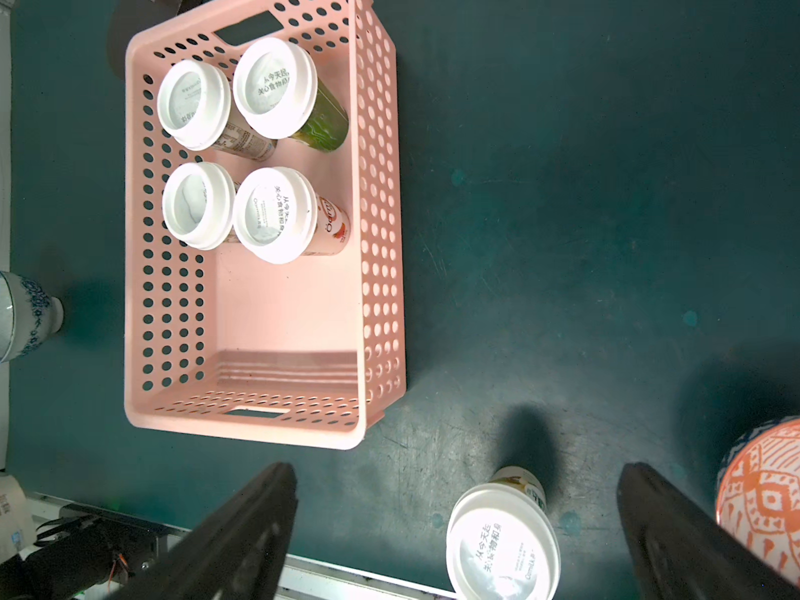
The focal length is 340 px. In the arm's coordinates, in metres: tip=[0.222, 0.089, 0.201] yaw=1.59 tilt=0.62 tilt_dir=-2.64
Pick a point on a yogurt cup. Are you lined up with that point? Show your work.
Yogurt cup: pixel (288, 223)
Spot straight below the gripper: (525, 379)
Error right in the picture ≈ -0.171 m
Error up in the picture ≈ 0.113 m
Picture right, in the arm's axes = (cos(yaw), sin(yaw)) = (cos(1.59), sin(1.59)) = (-0.019, 1.000)
Picture up, in the arm's axes = (-sin(yaw), cos(yaw)) = (-1.000, -0.019)
Move = error right × picture right + error up × picture up = -0.171 × (-0.019, 1.000) + 0.113 × (-1.000, -0.019) = (-0.110, -0.173) m
New position = tip + move = (0.222, 0.089) + (-0.110, -0.173) = (0.112, -0.084) m
Distance to move = √((-0.110)² + (-0.173)²) = 0.205 m
Lined up (within 0.02 m)? 0.205 ≥ 0.02, so no
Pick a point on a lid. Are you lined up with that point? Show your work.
Lid: pixel (275, 73)
Spot straight below the gripper: (525, 379)
Error right in the picture ≈ -0.196 m
Error up in the picture ≈ 0.237 m
Picture right, in the arm's axes = (cos(yaw), sin(yaw)) = (cos(1.59), sin(1.59)) = (-0.019, 1.000)
Picture up, in the arm's axes = (-sin(yaw), cos(yaw)) = (-1.000, -0.019)
Move = error right × picture right + error up × picture up = -0.196 × (-0.019, 1.000) + 0.237 × (-1.000, -0.019) = (-0.233, -0.201) m
New position = tip + move = (0.222, 0.089) + (-0.233, -0.201) = (-0.011, -0.112) m
Distance to move = √((-0.233)² + (-0.201)²) = 0.308 m
Lined up (within 0.02 m)? 0.308 ≥ 0.02, so no
